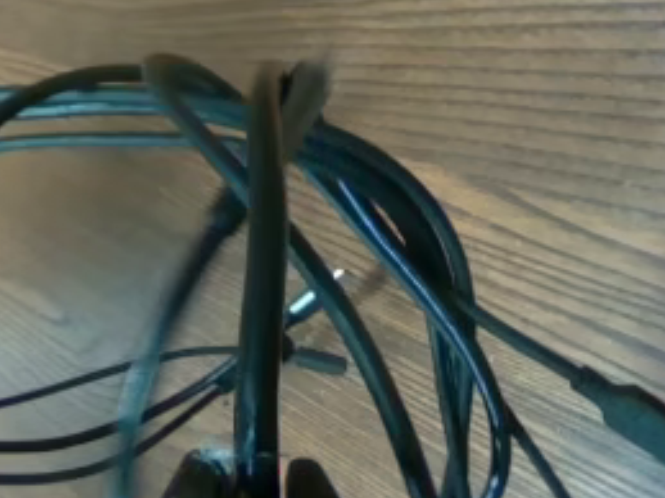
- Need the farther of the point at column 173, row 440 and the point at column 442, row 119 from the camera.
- the point at column 173, row 440
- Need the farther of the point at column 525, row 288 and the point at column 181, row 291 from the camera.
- the point at column 181, row 291
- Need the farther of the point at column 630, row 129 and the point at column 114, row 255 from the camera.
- the point at column 114, row 255
